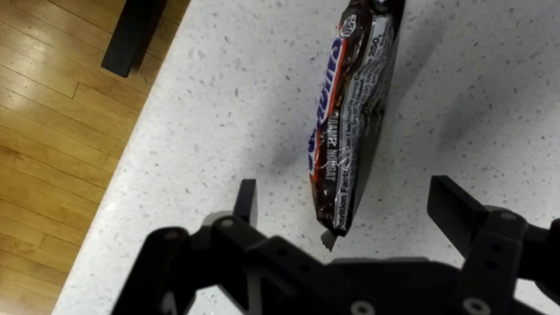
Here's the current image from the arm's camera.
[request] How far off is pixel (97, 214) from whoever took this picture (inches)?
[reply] 7.1 inches.
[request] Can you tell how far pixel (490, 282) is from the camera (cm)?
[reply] 7.9 centimeters.
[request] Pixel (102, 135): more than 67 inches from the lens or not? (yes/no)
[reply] No.
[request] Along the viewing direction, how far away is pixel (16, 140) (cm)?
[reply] The depth is 102.0 centimeters.
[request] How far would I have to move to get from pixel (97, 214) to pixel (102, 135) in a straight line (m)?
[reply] Roughly 0.985 meters.
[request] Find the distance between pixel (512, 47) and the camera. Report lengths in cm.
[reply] The camera is 18.3 centimeters from pixel (512, 47).
